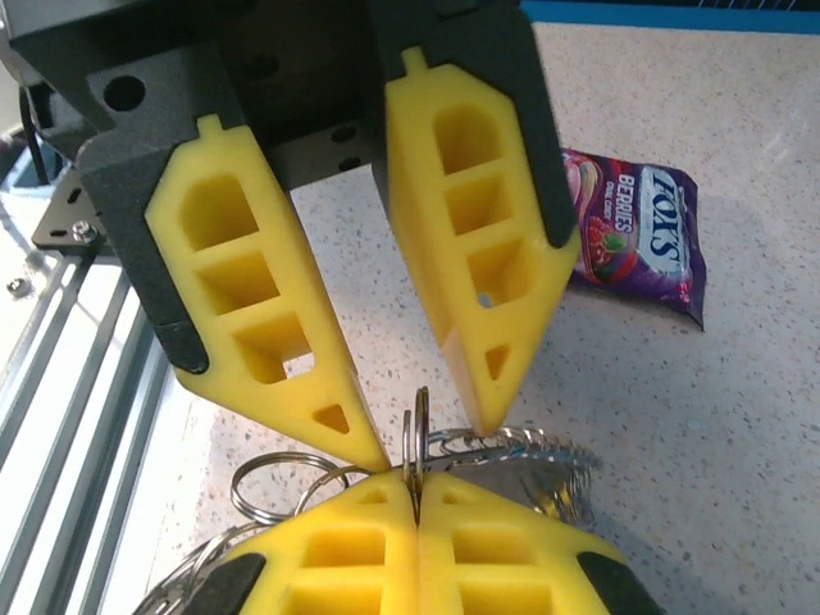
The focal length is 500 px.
Along the tool axis, the candy packet at 636,208 sits beyond the tool tip by 26.2 cm.
With respect to the fingers, the candy packet at 636,208 is located on the right.
